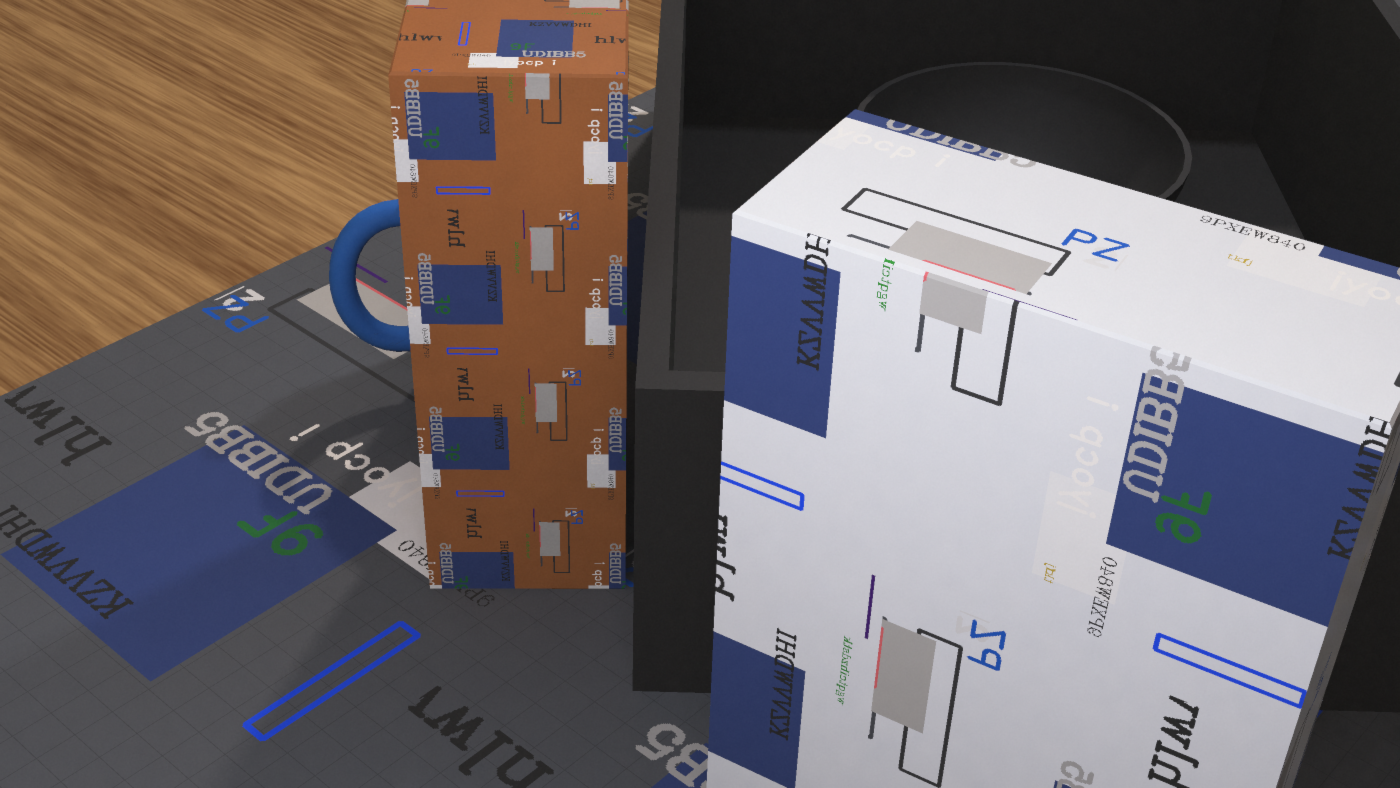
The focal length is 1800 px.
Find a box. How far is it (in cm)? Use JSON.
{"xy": [517, 284], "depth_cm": 53.9}
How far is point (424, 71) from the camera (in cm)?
49.8
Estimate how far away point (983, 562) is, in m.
0.410
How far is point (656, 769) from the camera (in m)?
0.549
